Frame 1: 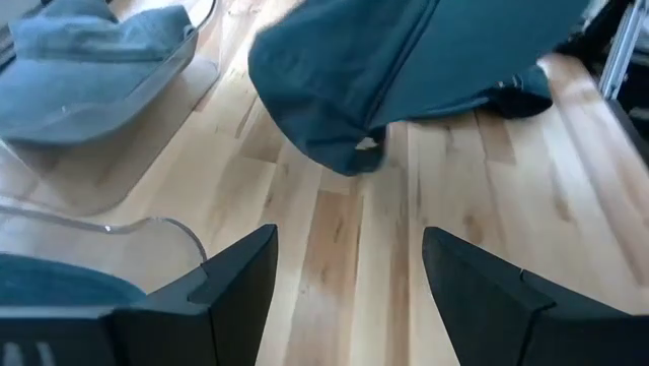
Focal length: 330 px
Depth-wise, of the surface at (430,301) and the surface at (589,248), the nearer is the surface at (430,301).
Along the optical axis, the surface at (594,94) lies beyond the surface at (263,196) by 0.222 m.
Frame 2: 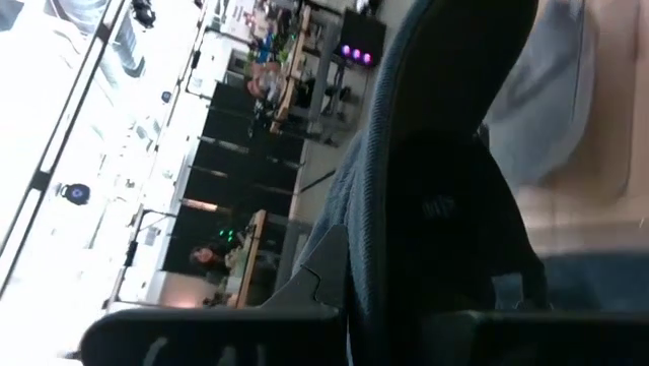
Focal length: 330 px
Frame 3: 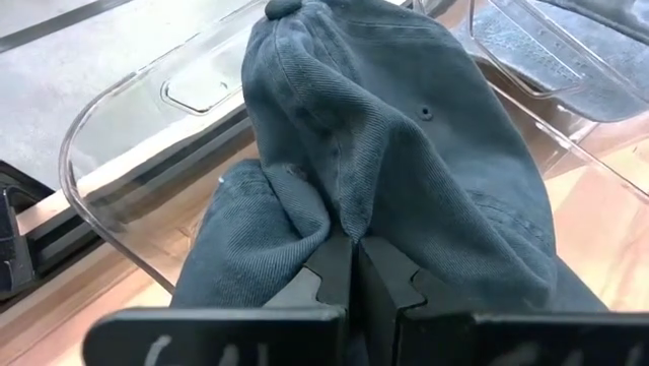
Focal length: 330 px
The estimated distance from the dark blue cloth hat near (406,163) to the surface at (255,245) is 0.053 m.
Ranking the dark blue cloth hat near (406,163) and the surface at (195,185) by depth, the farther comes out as the surface at (195,185).
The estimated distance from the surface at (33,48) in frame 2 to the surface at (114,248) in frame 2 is 2.785 m.
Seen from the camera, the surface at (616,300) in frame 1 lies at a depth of 0.292 m.
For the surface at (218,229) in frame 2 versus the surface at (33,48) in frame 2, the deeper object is the surface at (218,229) in frame 2.
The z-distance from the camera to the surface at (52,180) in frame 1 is 0.268 m.
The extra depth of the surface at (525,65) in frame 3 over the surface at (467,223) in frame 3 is 0.099 m.
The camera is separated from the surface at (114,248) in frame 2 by 4.291 m.
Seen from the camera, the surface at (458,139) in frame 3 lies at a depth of 0.144 m.
